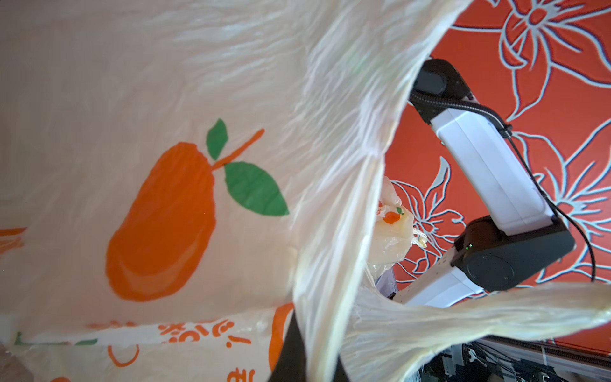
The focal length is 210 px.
Question: Give the range difference of pixel (414, 293) relative to pixel (330, 317). [cm] Digits only.
Answer: 31.7

Question: So which is further, pixel (537, 151) or pixel (467, 120)?
Answer: pixel (537, 151)

Question: Tell me if pixel (416, 194) is nearer to the camera than 40 centimetres. Reply YES or NO.
Answer: NO

Question: Guess how far pixel (549, 46) is from the lens. [cm] Digits only.
Answer: 45.6

